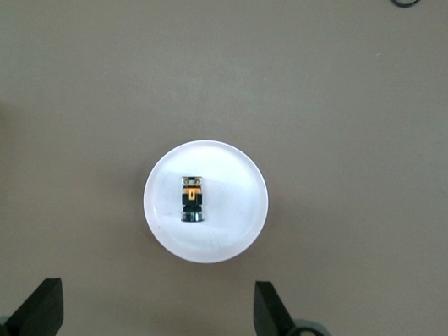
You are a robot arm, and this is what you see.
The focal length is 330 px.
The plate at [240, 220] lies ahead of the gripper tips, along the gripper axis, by 32.9 cm.
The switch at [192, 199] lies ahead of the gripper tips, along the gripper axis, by 30.4 cm.
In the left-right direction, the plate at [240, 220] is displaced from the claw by 10.0 cm to the right.
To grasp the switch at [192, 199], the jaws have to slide right.
